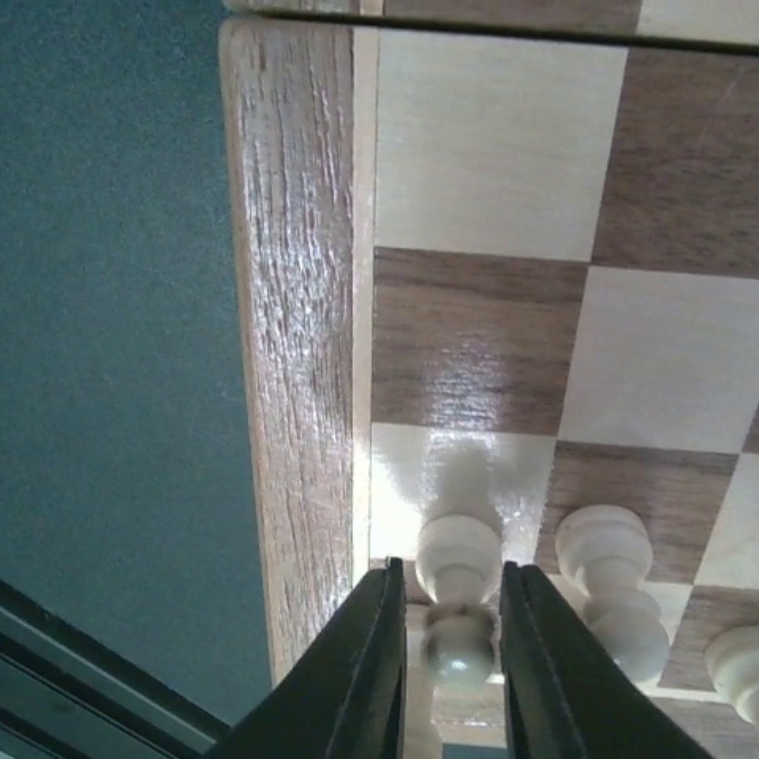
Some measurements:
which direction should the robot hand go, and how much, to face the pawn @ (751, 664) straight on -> 6 cm to the right and 3 cm down to line up with the pawn @ (751, 664).
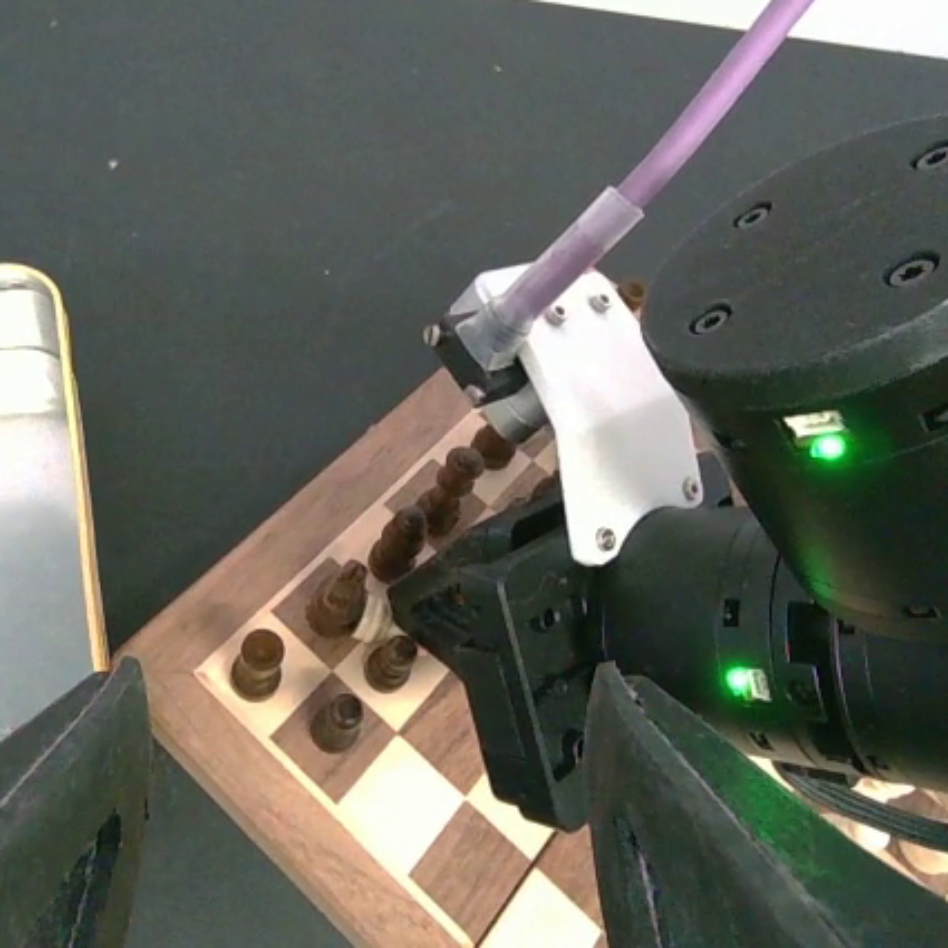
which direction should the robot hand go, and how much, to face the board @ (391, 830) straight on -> 1 cm to the right and 16 cm down to line up with the board @ (391, 830).
